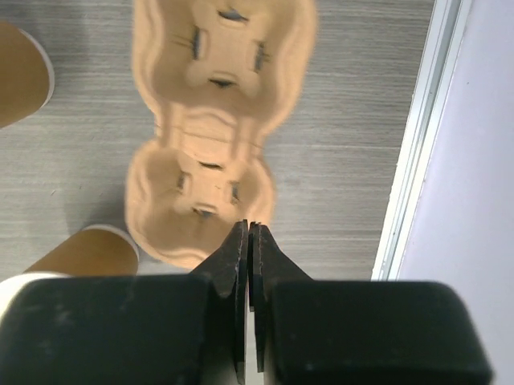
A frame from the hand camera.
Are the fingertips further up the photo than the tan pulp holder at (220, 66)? No.
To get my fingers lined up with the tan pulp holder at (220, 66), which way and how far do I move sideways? 0.022 m left.
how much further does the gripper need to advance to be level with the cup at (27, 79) About 0.103 m.
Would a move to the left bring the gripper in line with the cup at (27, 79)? Yes.
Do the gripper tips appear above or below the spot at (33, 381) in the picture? Above.
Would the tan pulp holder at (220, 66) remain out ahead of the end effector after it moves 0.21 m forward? No.
